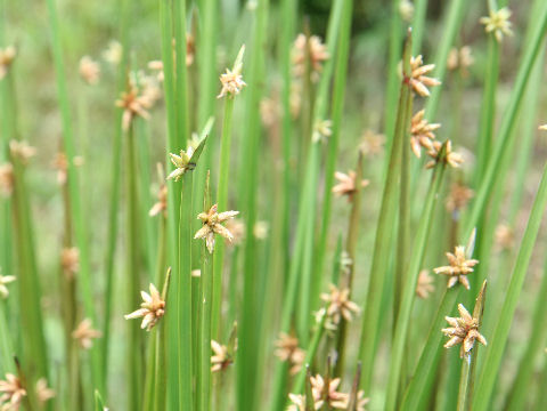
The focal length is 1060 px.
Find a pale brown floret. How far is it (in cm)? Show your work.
Location: (463, 331)
Edges: (458, 305), (466, 354)
Size in the image = sqrt((466 - 458)^2 + (354 - 305)^2) = 50 px
Actual size ≈ 2.0 cm
Depth = focal length * actual size / size in the image = 1060 * 2.0 / 50 = 42.4 cm
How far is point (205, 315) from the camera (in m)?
0.44
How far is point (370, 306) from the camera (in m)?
0.51
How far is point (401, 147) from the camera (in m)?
0.47
